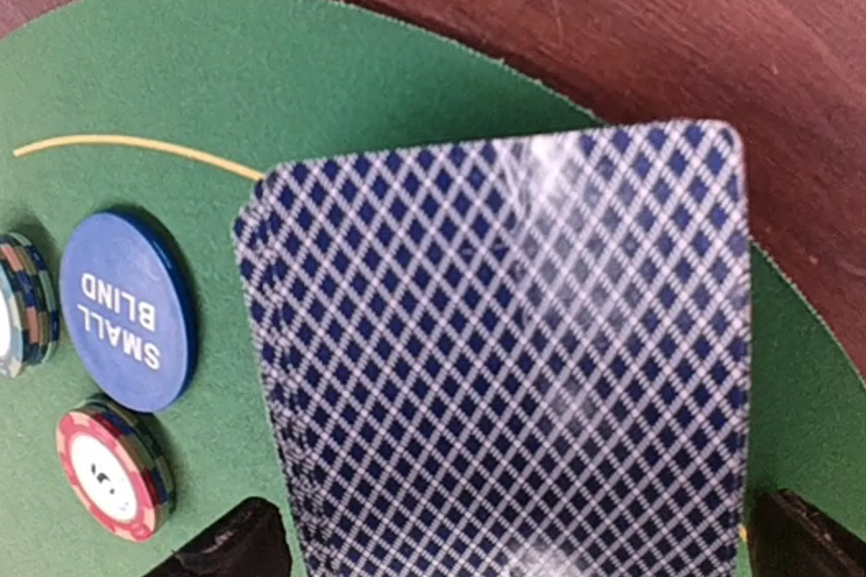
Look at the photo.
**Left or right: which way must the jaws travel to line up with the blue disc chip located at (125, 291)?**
Left

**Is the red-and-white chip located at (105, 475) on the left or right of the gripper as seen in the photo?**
Left

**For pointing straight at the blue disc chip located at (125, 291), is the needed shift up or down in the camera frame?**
Up

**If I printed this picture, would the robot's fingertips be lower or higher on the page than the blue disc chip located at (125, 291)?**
Lower

